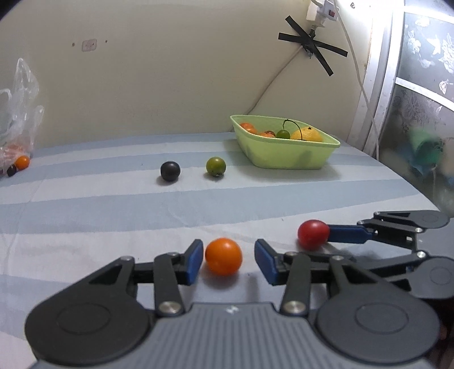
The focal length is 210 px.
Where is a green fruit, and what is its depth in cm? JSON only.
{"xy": [216, 167], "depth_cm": 27.0}
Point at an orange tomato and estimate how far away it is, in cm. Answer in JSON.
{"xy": [223, 253], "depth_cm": 14.0}
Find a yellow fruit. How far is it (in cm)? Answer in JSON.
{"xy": [309, 133], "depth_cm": 32.6}
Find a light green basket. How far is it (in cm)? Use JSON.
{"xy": [270, 153], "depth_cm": 29.5}
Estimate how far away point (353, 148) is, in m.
0.50
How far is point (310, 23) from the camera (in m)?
0.35
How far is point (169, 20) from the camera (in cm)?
29.3
